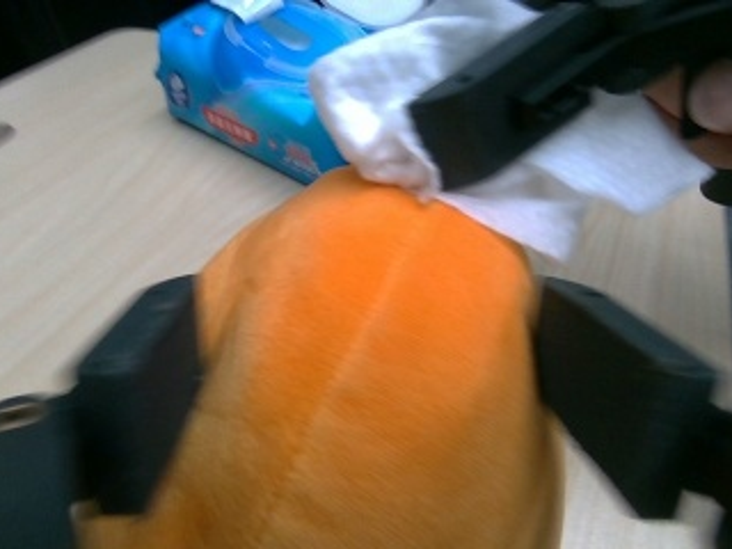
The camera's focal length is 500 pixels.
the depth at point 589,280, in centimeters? Point 589,280 sits 25.3 centimeters from the camera.
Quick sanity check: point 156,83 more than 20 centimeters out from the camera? Yep
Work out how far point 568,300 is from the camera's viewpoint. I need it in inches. Point 568,300 is at a depth of 3.4 inches.
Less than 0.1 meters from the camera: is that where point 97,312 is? Nope
